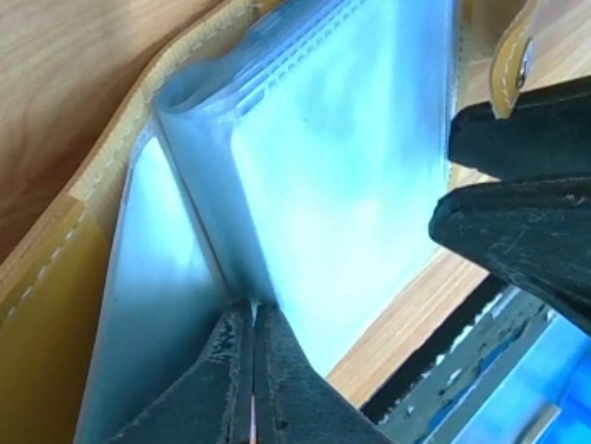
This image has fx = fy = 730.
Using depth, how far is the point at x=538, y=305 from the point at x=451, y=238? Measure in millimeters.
294
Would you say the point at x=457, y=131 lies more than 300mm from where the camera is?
Nope.
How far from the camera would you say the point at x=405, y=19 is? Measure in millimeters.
130
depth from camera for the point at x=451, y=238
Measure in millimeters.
147
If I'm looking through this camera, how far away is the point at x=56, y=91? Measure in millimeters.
94
